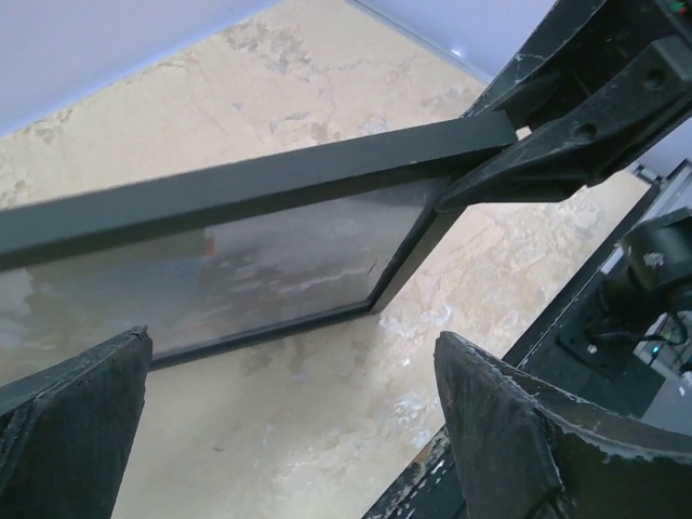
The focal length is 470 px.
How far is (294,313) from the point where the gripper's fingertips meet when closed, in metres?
0.323

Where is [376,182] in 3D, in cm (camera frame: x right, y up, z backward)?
(1.4, 3.7, -22.6)

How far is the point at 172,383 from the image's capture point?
481 mm

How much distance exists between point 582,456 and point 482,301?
514 millimetres

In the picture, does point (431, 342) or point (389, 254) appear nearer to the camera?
point (389, 254)

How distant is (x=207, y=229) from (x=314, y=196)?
55 mm

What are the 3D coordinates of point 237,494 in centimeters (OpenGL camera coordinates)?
(-10.4, -22.4, -43.2)

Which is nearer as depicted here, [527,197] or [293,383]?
[527,197]

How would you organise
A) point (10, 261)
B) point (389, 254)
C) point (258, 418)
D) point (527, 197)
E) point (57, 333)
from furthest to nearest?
point (258, 418) → point (389, 254) → point (57, 333) → point (527, 197) → point (10, 261)

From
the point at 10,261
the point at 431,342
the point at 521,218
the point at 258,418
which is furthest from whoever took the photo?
the point at 521,218

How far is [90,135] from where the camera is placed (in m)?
0.657

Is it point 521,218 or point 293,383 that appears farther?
point 521,218

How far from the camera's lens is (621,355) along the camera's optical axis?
540mm

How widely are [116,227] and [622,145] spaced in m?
0.232

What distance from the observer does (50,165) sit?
62.1 cm

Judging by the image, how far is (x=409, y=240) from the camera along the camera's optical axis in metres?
0.341

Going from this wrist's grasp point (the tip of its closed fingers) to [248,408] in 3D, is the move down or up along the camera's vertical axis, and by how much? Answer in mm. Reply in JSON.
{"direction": "down", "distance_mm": 129}

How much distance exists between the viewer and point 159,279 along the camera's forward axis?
268mm

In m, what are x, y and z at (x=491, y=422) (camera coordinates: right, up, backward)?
(0.031, -0.035, -0.102)

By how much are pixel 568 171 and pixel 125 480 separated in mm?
453

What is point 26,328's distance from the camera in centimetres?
26.8

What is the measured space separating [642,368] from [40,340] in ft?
1.938

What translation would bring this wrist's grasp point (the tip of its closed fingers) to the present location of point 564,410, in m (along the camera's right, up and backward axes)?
(0.057, -0.002, 0.060)

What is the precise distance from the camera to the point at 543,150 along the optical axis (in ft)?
0.743

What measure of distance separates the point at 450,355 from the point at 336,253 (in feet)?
0.640

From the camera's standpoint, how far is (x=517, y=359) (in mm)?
532

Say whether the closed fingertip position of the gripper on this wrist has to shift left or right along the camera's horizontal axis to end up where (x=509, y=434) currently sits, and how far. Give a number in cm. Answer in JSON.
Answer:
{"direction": "right", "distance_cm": 4.9}
